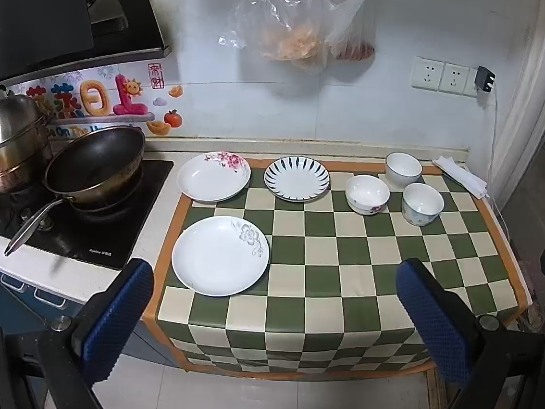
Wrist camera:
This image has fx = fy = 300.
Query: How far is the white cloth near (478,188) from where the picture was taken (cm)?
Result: about 74.7 cm
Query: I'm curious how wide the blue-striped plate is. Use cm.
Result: about 18.0 cm
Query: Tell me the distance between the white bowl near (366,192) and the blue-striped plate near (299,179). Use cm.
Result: about 18.9 cm
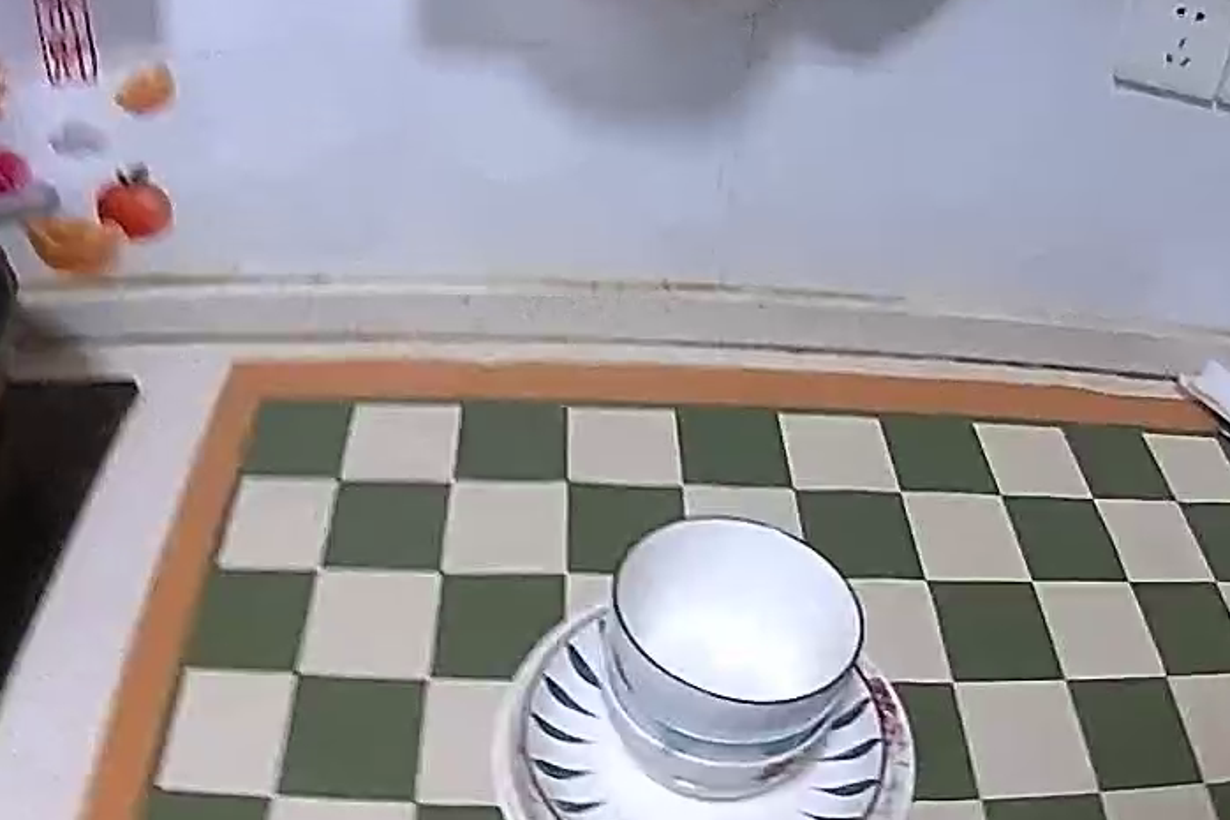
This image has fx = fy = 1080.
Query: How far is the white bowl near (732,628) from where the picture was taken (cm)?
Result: about 47.9 cm
